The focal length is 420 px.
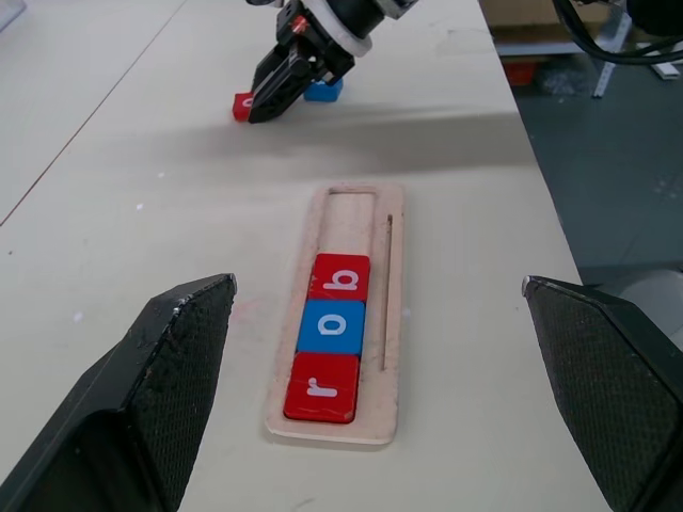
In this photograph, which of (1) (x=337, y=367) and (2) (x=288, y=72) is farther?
(2) (x=288, y=72)

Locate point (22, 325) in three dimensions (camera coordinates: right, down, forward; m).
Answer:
(-0.169, 0.035, 0.222)

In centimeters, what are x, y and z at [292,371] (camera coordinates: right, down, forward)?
(-2.1, 5.2, 19.5)

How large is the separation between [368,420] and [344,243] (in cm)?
10.5

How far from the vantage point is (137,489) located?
2.45 inches

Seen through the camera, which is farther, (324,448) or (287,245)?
(287,245)

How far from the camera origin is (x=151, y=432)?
63 millimetres

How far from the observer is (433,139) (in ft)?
1.036

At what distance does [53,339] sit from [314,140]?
0.213 meters

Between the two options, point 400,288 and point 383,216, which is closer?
point 400,288

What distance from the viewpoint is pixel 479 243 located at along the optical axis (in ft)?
0.803

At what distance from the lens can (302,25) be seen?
11.42 inches

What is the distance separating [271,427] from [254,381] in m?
0.024

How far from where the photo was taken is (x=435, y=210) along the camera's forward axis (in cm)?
26.4

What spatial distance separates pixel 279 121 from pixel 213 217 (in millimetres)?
117

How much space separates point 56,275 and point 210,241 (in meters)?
0.092

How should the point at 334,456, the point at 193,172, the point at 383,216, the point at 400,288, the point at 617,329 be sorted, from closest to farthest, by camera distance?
the point at 617,329, the point at 334,456, the point at 400,288, the point at 383,216, the point at 193,172

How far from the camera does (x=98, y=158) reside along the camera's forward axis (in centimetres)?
32.2

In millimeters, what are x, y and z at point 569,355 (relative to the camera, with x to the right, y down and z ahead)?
(46, 19, 82)

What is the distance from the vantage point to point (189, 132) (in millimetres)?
336

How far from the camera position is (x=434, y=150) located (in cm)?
30.6

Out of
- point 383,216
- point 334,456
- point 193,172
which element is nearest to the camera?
point 334,456
